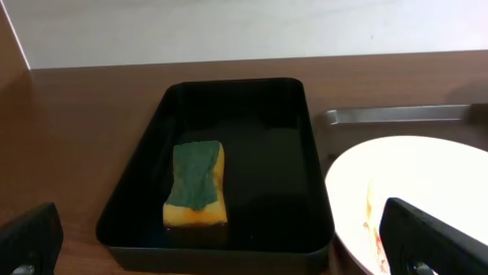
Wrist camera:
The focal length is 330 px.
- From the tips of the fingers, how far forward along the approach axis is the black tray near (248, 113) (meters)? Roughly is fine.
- 0.33 meters or so.
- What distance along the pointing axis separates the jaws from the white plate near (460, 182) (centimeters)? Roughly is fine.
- 17 centimeters in the pointing direction.
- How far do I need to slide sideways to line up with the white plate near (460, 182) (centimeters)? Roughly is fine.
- 22 centimeters to the right, approximately.
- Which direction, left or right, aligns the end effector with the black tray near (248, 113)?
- The black tray near (248, 113)? right.
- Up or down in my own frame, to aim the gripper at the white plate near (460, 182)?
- Move down.
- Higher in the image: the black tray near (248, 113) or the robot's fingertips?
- The black tray near (248, 113) is higher in the image.
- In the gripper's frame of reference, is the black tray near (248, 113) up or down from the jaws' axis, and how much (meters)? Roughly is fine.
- Move 0.14 meters down.
